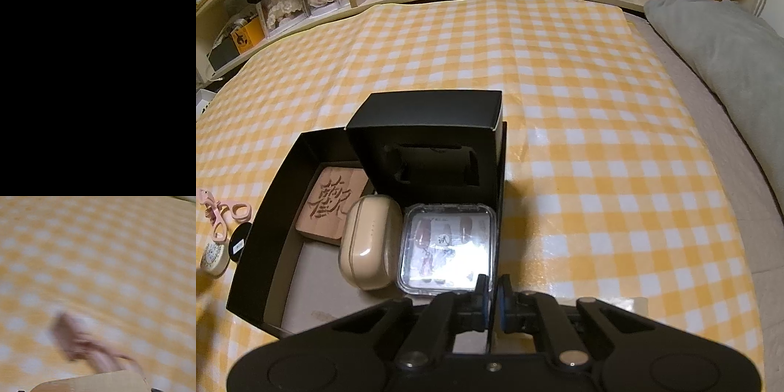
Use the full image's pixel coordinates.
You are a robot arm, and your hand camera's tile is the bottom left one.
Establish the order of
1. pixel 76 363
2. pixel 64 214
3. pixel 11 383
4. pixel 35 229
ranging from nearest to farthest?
pixel 11 383
pixel 76 363
pixel 35 229
pixel 64 214

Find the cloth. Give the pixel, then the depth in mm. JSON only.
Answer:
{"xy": [59, 245], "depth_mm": 359}

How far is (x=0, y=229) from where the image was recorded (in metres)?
0.35

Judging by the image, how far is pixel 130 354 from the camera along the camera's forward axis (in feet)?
0.93

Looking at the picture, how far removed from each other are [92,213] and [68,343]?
28.5 centimetres

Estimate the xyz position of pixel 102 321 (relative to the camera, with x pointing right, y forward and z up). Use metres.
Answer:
(0.005, 0.301, -0.037)

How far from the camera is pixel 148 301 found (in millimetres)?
340

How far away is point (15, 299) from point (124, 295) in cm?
16.1

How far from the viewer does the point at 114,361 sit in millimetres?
267

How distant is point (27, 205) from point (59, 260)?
16.7 cm

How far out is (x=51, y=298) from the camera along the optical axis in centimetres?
30.1

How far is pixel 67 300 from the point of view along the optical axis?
0.31m

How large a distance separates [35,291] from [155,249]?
0.798ft

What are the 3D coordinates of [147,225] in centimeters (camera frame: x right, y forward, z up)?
(10.5, 45.1, 15.0)

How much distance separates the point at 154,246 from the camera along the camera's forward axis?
418mm

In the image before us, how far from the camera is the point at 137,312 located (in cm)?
32.4

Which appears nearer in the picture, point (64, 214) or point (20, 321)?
point (20, 321)

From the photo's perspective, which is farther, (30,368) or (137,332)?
(137,332)
